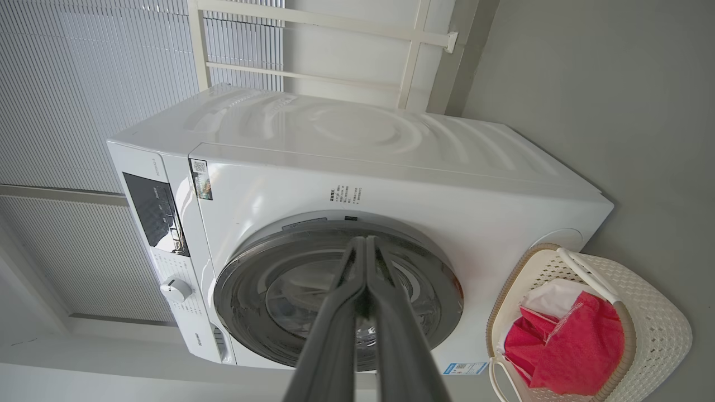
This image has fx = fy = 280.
### How far into the scene is point column 172, row 181, counting from the camera?
[1] 7.1 inches [2] 15.2 inches
2

### How far into the scene is point column 658, row 258, counting from the camera?
[1] 14.1 inches [2] 7.0 inches
1

### How far into the scene is point column 596, row 36, counting from the camera?
[1] 18.7 inches [2] 12.2 inches
1

### How far into the scene is point column 534, row 360, counting from the camera?
[1] 8.2 inches [2] 16.9 inches [3] 70.6 inches [4] 34.5 inches
2

